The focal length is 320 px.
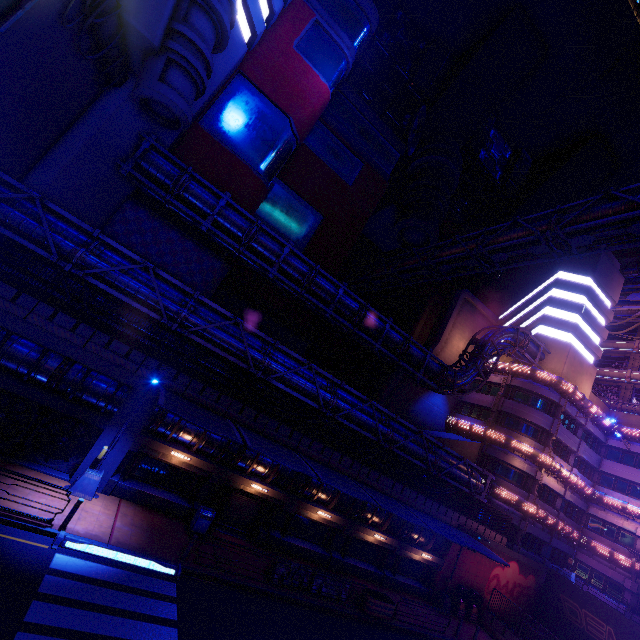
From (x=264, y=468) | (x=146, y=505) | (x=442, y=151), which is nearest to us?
(x=146, y=505)

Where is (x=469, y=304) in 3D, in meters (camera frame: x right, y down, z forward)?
(18.57, -1.93, 39.75)

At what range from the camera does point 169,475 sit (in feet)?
57.9

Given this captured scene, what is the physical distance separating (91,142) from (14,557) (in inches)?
706

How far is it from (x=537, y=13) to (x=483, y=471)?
62147mm

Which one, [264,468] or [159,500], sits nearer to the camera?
[159,500]

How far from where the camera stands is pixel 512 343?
3441 centimetres

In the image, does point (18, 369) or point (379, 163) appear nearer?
point (18, 369)

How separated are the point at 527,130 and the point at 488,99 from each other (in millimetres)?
14455

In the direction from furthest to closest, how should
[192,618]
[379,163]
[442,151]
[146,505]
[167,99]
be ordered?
[442,151] → [379,163] → [146,505] → [167,99] → [192,618]

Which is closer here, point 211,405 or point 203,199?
point 211,405

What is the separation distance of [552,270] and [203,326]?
136 feet

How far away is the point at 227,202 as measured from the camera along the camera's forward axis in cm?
2238

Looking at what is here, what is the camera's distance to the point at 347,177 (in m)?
36.0

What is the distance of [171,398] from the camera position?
48.6ft

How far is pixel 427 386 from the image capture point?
1129 inches

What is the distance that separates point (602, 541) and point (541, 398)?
600 inches

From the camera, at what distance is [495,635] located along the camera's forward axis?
80.8ft

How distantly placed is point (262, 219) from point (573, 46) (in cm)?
5477

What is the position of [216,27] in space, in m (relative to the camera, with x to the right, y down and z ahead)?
(-5.23, -14.77, 16.16)

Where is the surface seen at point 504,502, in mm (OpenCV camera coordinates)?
(17414, 17225, 30203)

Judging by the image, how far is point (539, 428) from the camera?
1261 inches

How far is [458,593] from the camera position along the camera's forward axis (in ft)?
81.7
